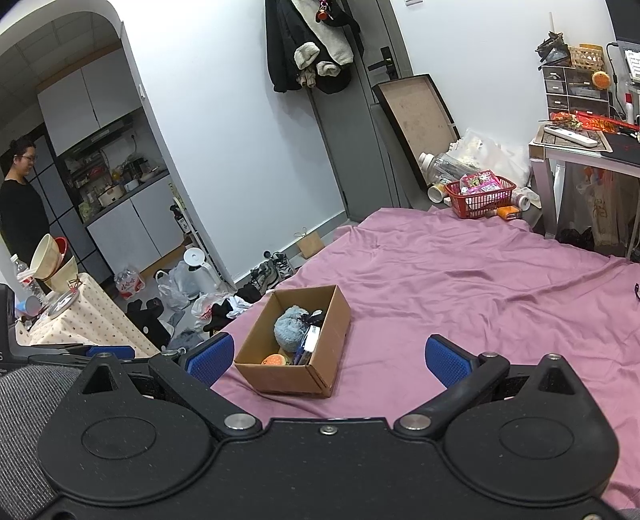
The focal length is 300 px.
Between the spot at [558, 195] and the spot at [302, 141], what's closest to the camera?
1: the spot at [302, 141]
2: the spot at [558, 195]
2
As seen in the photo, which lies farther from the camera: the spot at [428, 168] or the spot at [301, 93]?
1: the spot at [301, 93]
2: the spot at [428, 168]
1
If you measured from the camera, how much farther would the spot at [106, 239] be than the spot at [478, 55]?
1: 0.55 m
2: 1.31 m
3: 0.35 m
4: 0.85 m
2
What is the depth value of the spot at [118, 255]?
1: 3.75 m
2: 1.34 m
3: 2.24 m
3
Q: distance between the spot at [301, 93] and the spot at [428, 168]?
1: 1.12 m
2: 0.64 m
1
